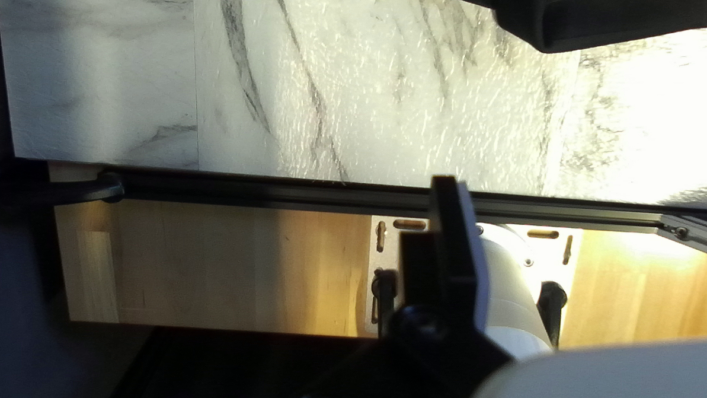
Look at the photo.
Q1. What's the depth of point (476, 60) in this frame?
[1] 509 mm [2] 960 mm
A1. 1

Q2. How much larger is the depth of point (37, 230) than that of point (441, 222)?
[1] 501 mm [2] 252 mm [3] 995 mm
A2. 1

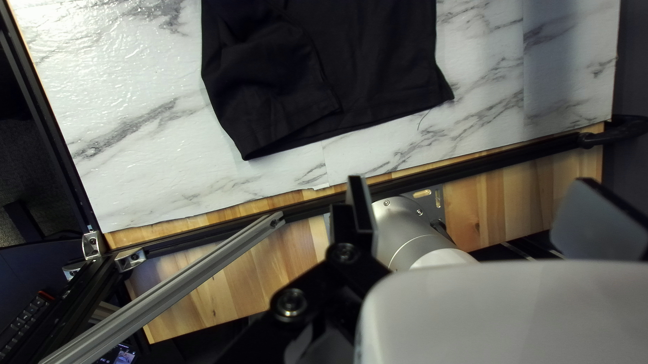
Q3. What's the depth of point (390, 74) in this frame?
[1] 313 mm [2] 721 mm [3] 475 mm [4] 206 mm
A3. 3

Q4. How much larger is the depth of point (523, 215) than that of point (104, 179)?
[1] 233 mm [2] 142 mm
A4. 2

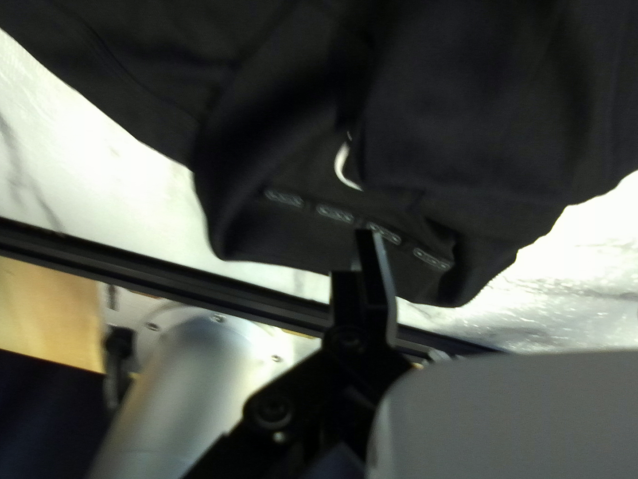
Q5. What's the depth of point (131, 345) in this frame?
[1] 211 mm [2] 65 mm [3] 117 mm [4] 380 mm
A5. 4

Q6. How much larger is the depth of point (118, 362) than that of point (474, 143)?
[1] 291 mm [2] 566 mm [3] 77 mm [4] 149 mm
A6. 4

